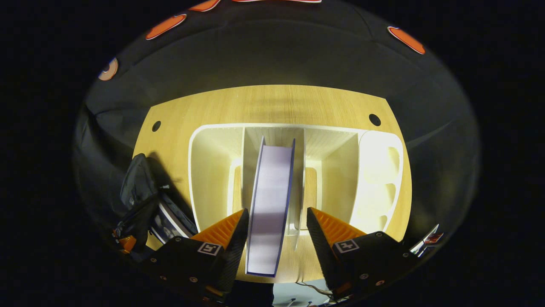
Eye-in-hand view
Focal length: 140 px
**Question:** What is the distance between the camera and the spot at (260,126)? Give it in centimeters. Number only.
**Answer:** 17.5

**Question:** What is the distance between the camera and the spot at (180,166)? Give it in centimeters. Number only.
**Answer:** 35.0

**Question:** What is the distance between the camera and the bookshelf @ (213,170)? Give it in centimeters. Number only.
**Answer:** 26.6

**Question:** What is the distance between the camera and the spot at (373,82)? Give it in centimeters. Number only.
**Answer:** 26.3

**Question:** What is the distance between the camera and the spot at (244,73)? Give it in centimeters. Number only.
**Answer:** 31.1

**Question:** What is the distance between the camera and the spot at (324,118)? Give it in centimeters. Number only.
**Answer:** 35.7

